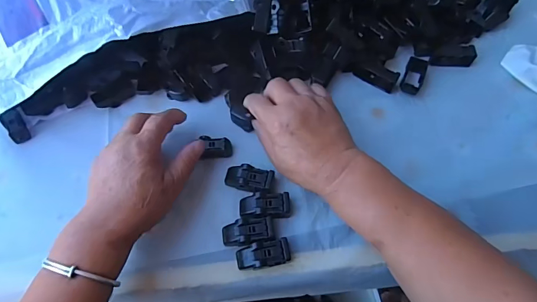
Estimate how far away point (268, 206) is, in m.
0.352
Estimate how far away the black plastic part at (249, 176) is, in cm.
37.2
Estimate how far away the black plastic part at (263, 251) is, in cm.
33.9
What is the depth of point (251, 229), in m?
0.340
